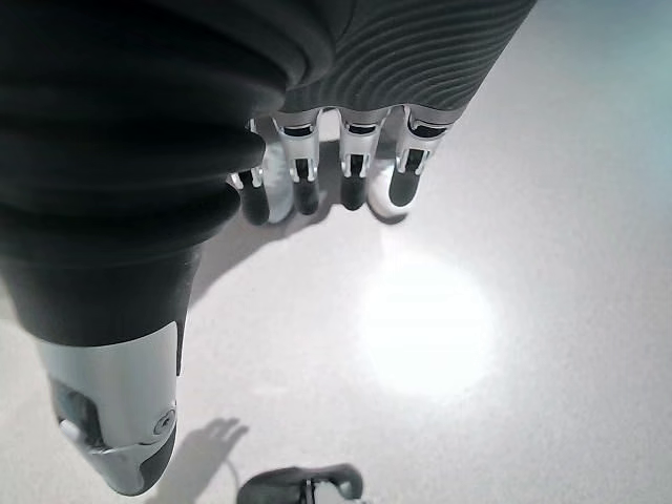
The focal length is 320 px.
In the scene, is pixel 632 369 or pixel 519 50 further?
pixel 519 50

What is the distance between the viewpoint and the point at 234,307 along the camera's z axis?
0.565 m

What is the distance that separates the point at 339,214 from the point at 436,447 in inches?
16.07

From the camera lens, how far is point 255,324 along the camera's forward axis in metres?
0.553

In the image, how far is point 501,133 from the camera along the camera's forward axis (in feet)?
2.162

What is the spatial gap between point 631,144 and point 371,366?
2.258 ft

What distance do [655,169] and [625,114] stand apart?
0.137m

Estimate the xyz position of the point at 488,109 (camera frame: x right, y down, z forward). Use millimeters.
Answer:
(335, -309, 680)

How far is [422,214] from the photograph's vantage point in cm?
60.1

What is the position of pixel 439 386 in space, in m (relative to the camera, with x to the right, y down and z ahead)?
(0.171, 0.205, 0.508)

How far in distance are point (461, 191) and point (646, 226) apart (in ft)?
1.096

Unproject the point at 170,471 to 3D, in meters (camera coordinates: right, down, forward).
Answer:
(-0.240, 0.326, 0.491)

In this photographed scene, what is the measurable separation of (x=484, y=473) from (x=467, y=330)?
0.663ft

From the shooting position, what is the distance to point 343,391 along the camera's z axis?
0.512 meters

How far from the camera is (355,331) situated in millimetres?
542

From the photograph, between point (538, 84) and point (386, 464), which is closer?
point (386, 464)

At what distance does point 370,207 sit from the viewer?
0.610m

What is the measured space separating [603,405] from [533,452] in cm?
13.1

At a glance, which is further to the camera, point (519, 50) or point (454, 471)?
point (519, 50)

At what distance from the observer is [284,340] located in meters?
0.543

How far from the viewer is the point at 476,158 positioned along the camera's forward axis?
2.099 ft
